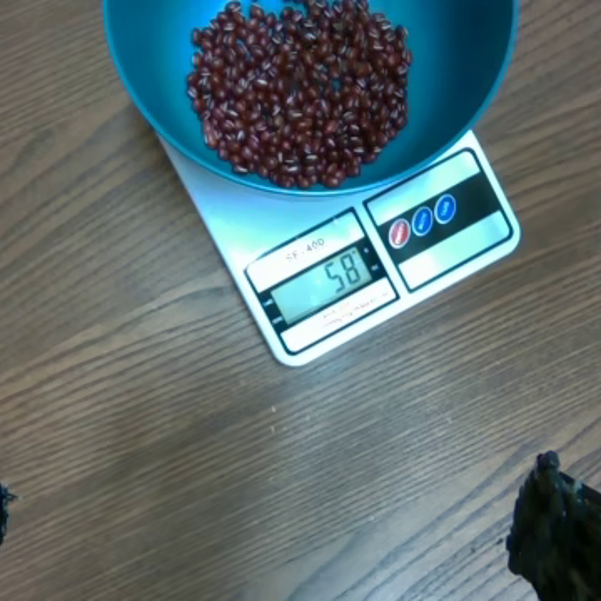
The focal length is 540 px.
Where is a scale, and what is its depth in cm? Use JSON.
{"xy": [236, 226], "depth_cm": 29.0}
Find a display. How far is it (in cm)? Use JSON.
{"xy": [329, 271], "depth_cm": 29.1}
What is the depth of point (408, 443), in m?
0.301
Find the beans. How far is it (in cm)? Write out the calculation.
Location: (301, 90)
Edges: (187, 95), (406, 95)
Apparent size = 406 - 187 = 219 px
Actual size ~ 11.1 cm
Distance = focal length * actual size / apparent size = 540 * 11.1 / 219 = 27.4 cm
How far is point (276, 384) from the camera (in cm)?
30.3
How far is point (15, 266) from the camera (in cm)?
30.8
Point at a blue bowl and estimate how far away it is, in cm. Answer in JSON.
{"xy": [142, 69], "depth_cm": 23.8}
